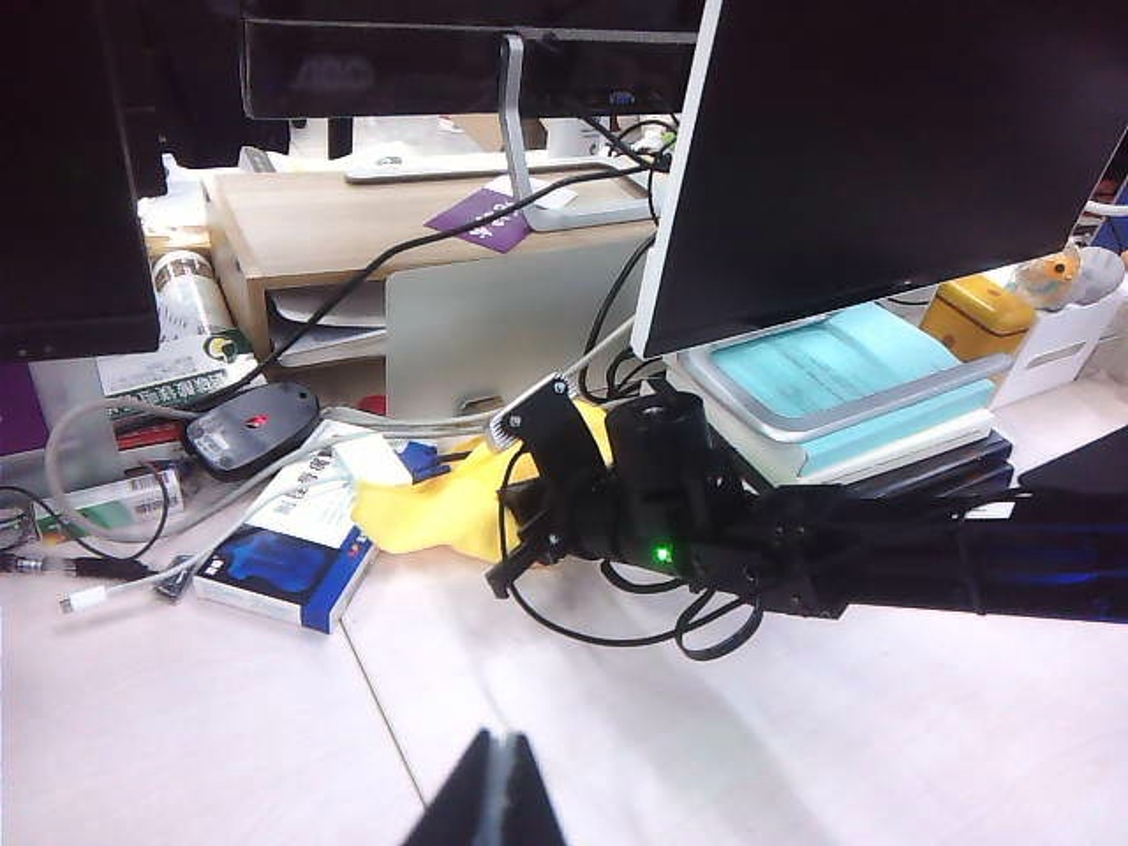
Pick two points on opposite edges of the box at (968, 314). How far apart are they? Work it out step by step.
Real size ≈ 9.4 cm
Edges: (936, 296), (1020, 345)
Size in pixels = √((1020 - 936)² + (345 - 296)²) = 97 px
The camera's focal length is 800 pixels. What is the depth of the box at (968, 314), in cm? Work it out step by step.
Depth = focal length × real size / size in pixels = 800 × 9.4 / 97 = 77.5 cm
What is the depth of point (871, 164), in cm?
54.5
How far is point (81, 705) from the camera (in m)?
0.476
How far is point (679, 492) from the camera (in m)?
0.470
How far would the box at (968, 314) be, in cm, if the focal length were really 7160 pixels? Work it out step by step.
Depth = focal length × real size / size in pixels = 7160 × 9.4 / 97 = 693.9 cm
